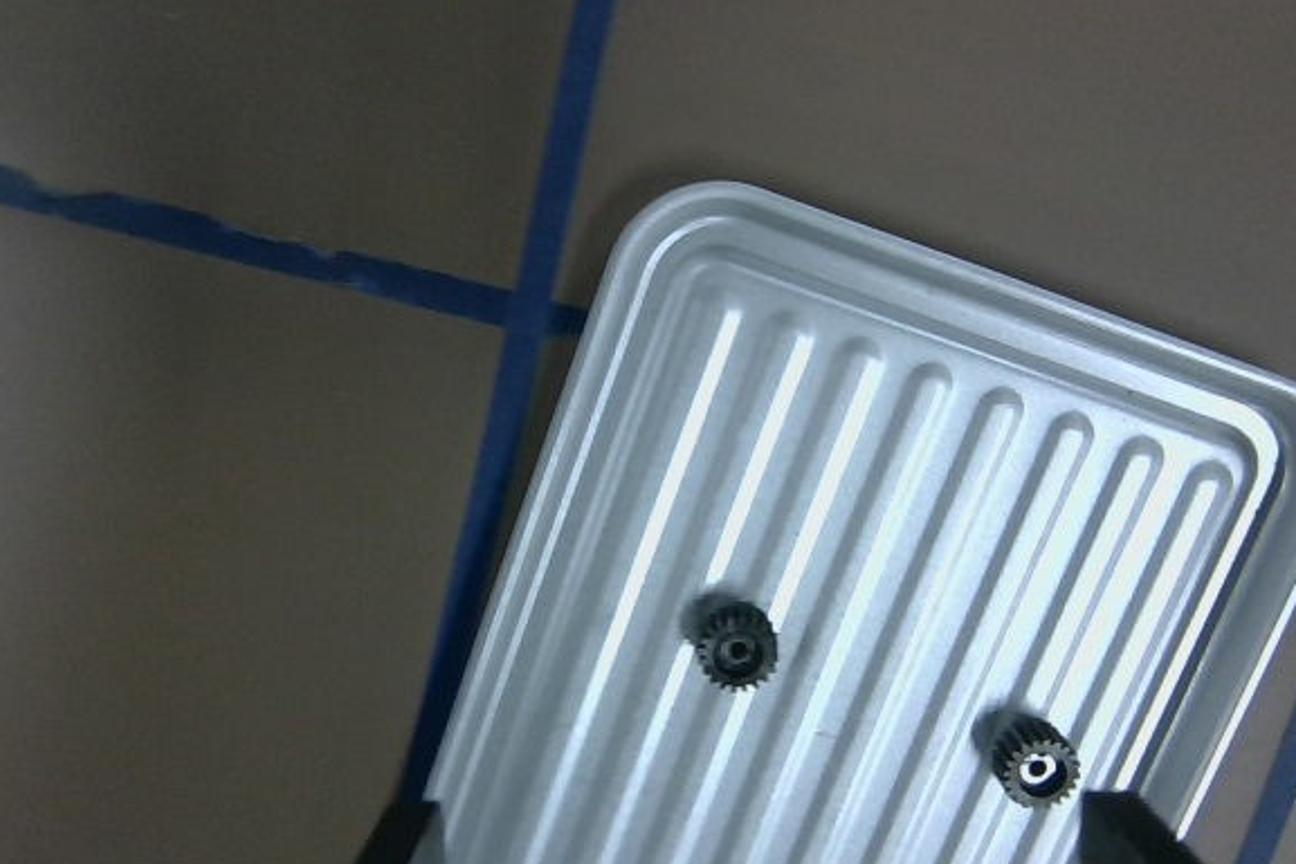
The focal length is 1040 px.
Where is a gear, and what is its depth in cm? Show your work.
Position in the image: (735, 645)
Edges: (735, 602), (735, 687)
Apparent span = 687 − 602 = 85 px
True span ≈ 2.3 cm
Depth = focal length × true span ÷ apparent span = 1040 × 2.3 ÷ 85 = 28.1 cm
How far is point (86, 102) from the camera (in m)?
0.27
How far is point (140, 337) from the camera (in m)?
0.28
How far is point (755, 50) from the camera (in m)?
0.26
